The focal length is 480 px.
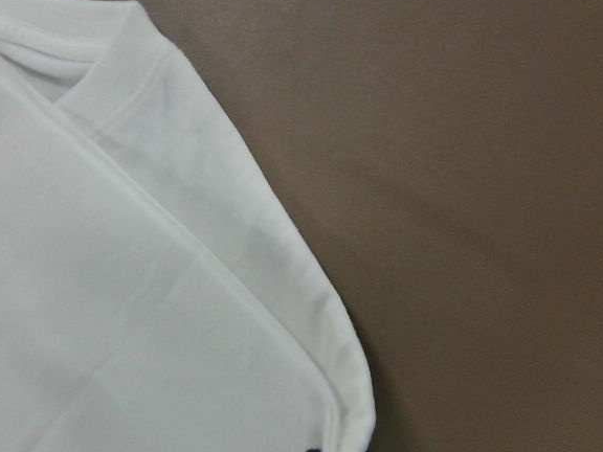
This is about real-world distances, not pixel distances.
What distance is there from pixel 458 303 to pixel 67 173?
6.53 inches

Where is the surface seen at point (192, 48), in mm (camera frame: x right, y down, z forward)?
(-46, -75, 202)

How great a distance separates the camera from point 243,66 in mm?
197

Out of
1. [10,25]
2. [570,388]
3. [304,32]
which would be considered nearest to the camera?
[570,388]

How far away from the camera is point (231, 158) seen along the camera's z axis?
19.3 centimetres

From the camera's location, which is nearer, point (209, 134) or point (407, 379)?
point (407, 379)

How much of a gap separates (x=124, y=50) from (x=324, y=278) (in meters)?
0.129

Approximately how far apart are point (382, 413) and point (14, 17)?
231 millimetres

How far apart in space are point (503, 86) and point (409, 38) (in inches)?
1.55

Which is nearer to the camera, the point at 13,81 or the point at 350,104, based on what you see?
the point at 350,104

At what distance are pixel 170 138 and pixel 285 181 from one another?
5.2 centimetres

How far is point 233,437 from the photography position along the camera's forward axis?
0.601ft

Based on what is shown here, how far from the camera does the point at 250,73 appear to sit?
7.73 inches

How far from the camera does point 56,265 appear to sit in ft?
0.662

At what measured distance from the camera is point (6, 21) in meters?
0.216

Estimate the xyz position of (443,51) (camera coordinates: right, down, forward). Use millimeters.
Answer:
(54, -66, 184)

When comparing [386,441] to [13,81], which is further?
[13,81]

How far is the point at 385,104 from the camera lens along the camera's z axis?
185 mm

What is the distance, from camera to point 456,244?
0.177 m

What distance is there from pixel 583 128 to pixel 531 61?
0.031m

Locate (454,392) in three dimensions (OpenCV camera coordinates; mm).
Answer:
(54, 59, 173)

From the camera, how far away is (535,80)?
0.581ft

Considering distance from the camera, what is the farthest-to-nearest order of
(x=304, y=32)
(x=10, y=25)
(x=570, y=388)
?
(x=10, y=25)
(x=304, y=32)
(x=570, y=388)
